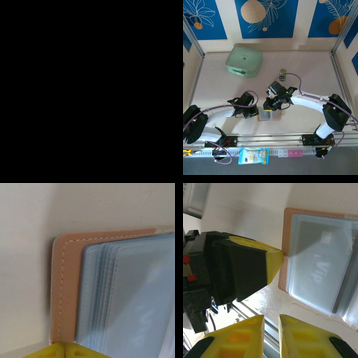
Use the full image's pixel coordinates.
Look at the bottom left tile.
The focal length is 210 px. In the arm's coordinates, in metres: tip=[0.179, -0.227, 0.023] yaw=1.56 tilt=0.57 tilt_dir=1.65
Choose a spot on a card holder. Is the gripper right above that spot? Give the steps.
Card holder: pixel (62, 283)
Going straight down, the gripper lands at: (55, 342)
Gap right in the picture ≈ 0.001 m
Gap up in the picture ≈ 0.035 m
Picture right, in the arm's axes = (cos(yaw), sin(yaw)) = (cos(1.56), sin(1.56)) = (0.011, 1.000)
Picture up, in the arm's axes = (-sin(yaw), cos(yaw)) = (-1.000, 0.011)
Move = gap right * picture right + gap up * picture up = 0.001 * (0.011, 1.000) + 0.035 * (-1.000, 0.011) = (-0.035, 0.001) m
Target = tip + move = (0.179, -0.227) + (-0.035, 0.001) = (0.144, -0.226) m
Distance to move = sqrt((-0.035)^2 + 0.001^2) = 0.035 m
Lined up (within 0.02 m)? 0.035 >= 0.02, so no
